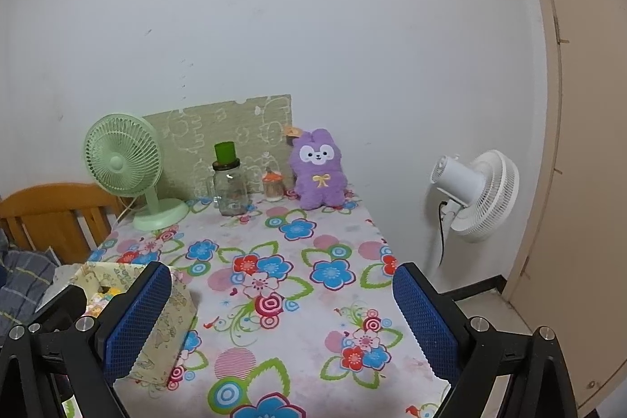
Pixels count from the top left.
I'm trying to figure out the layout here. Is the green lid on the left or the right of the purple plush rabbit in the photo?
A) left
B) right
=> A)
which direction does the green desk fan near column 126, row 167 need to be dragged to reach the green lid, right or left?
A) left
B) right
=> B)
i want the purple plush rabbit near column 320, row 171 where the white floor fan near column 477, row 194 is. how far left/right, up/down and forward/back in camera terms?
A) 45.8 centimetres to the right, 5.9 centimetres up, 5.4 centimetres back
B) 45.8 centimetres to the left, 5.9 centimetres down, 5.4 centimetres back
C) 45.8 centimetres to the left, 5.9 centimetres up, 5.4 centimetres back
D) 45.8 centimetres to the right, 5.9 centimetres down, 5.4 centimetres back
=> D)
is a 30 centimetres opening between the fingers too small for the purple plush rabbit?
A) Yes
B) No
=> B)
